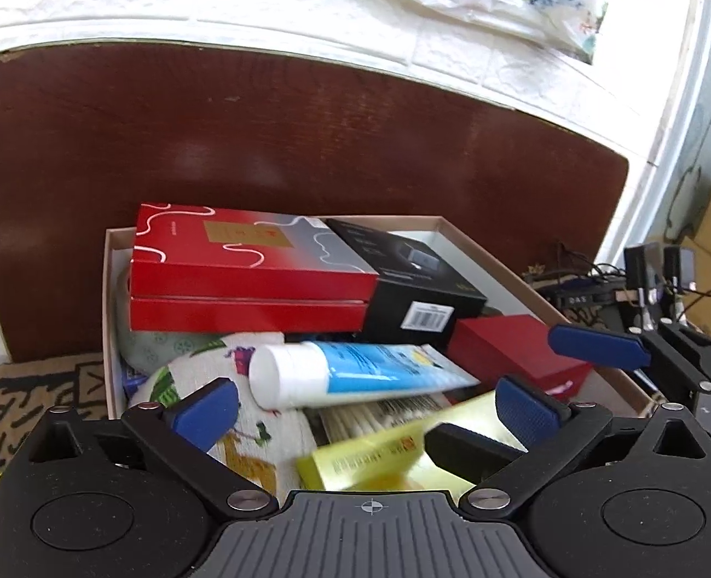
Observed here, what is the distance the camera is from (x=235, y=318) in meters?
0.207

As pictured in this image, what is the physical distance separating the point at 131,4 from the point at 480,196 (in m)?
0.391

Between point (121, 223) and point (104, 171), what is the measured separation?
0.043 m

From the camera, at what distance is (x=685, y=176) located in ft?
2.765

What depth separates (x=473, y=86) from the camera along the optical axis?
0.385 m

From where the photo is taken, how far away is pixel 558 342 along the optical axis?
20.3 cm

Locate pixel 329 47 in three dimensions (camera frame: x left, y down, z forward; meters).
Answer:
(0.023, -0.198, 0.294)

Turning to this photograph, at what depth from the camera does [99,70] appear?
0.205 meters

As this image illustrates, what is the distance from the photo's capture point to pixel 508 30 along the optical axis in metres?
0.340

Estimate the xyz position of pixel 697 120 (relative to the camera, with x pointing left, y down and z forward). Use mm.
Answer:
(-904, -445, 728)

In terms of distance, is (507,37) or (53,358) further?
(507,37)

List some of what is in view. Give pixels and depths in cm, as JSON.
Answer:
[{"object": "black charger box", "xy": [407, 283], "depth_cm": 25.8}, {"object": "red patterned box", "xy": [242, 262], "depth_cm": 20.4}, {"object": "small red box", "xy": [511, 355], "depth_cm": 22.8}, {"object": "yellow box", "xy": [379, 458], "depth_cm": 14.8}, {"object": "printed cloth", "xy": [253, 437], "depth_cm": 14.6}, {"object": "cardboard box", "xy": [507, 277], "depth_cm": 33.1}]

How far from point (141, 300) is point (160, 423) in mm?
116

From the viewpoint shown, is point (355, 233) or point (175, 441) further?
point (355, 233)

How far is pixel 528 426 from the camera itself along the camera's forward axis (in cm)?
10.6

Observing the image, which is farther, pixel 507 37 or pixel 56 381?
pixel 507 37

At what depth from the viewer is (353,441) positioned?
0.149m

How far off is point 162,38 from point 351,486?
0.298 meters
